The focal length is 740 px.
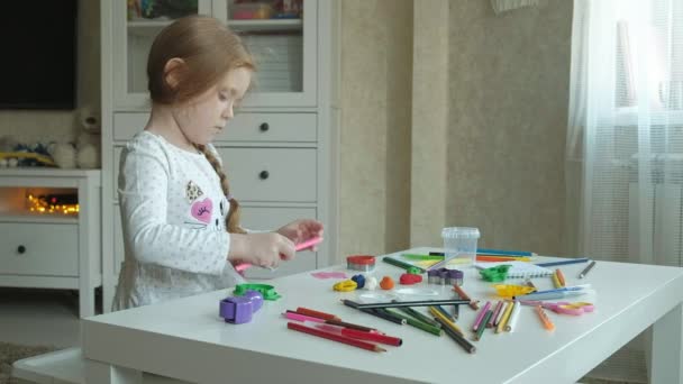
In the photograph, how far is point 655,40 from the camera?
6.86 feet

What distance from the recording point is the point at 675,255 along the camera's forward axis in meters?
2.07

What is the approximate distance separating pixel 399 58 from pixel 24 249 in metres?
1.60

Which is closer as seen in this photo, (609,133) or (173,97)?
(173,97)

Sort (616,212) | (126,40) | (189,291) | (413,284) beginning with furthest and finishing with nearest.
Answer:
(126,40)
(616,212)
(189,291)
(413,284)

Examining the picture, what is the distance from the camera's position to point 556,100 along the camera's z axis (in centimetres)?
258

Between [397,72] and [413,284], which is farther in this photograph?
[397,72]

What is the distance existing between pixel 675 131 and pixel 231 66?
4.68ft

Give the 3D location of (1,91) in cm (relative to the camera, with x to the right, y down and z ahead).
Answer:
(-143, -42, 310)

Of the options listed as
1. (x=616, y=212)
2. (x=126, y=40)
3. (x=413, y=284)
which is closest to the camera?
(x=413, y=284)

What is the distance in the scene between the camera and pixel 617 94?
2.15 m

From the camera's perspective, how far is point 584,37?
2.23 meters

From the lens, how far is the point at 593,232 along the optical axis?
2182 mm

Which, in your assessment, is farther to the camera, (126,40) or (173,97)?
(126,40)

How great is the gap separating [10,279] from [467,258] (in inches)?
84.4

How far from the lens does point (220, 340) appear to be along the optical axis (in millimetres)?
667

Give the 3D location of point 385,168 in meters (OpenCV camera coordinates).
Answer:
(0.18, -0.09, 2.96)

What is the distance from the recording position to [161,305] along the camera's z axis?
2.67 feet

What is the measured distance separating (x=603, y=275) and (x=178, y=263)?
2.01 feet

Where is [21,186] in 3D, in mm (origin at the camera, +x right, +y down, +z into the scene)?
(-1270, -20, 2922)

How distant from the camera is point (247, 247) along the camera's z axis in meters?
1.01

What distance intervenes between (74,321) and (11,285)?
0.28 meters

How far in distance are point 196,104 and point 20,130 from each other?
232 cm
